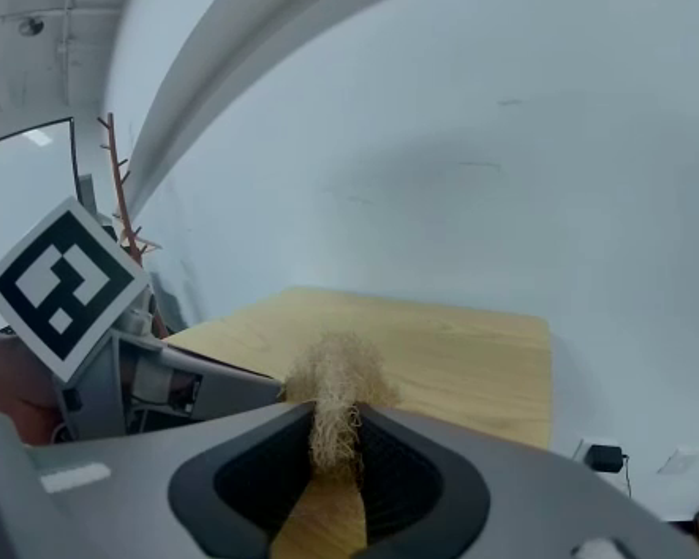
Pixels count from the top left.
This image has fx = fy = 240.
What's the camera depth reading for the surface at (133, 420), in mm?
=> 88
Find the straw-like tuft. Give the pixel, then the depth in mm.
=> (336, 370), 117 millimeters
Could you figure out which of the surface at (429, 190) and the surface at (152, 176) is farther away?
=> surface at (152, 176)
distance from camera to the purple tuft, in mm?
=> Not visible.
